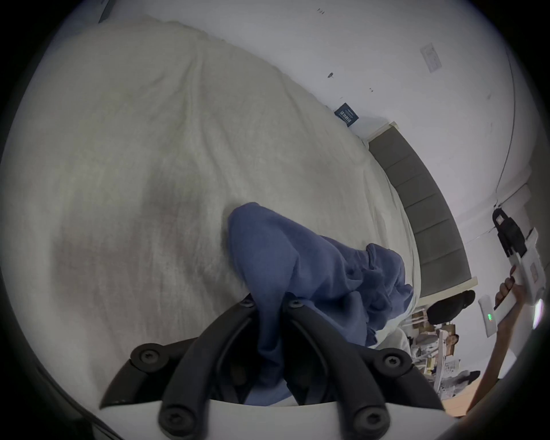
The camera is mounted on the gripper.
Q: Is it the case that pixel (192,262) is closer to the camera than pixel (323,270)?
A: yes
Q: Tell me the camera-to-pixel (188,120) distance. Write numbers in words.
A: one hundred thirty-four millimetres
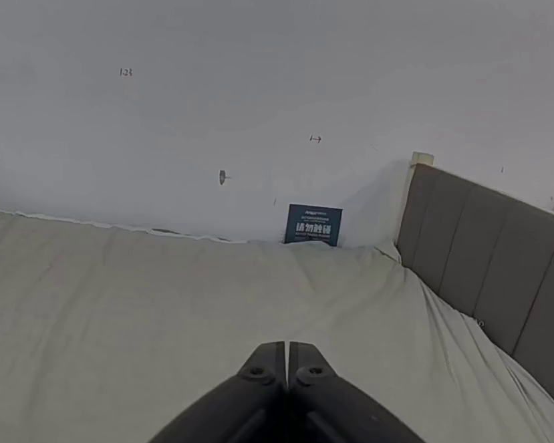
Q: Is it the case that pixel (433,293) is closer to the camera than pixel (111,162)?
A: yes
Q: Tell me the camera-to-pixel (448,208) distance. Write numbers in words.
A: eight hundred ninety-eight millimetres
